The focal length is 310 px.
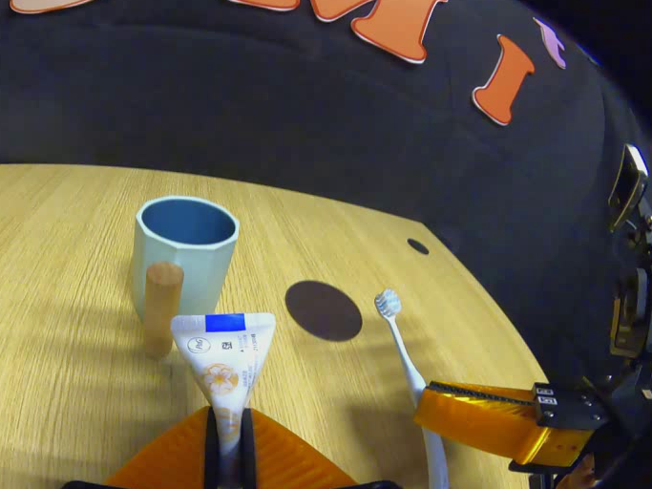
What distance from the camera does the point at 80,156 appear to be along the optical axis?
41.3cm

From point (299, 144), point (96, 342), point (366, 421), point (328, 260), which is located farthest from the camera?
point (299, 144)

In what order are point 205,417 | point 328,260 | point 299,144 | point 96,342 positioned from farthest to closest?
1. point 299,144
2. point 328,260
3. point 96,342
4. point 205,417

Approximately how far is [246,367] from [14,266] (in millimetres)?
305

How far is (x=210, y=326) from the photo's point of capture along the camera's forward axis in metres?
0.145

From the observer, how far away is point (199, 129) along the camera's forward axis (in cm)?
47.2

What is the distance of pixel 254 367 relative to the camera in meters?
0.137

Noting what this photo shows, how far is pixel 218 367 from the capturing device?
0.427ft

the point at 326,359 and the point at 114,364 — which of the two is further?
the point at 326,359

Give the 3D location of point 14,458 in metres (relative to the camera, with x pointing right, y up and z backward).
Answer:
(-0.187, -0.160, -0.066)

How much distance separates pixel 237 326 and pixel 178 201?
5.95 inches

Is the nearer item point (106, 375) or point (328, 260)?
point (106, 375)

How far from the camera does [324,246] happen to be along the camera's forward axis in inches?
18.97

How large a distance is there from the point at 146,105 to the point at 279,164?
0.906 feet

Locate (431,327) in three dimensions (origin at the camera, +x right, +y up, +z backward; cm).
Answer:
(16.3, -12.8, -42.3)

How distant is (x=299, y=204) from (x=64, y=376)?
50.0 cm

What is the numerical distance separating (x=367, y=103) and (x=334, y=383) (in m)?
0.520

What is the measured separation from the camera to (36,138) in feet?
1.127

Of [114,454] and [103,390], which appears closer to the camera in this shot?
[114,454]

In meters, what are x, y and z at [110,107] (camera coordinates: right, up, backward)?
(-0.332, 0.289, -0.378)

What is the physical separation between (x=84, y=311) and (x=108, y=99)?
0.417 meters

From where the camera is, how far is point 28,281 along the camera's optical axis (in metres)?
0.198

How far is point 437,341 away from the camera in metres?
0.400
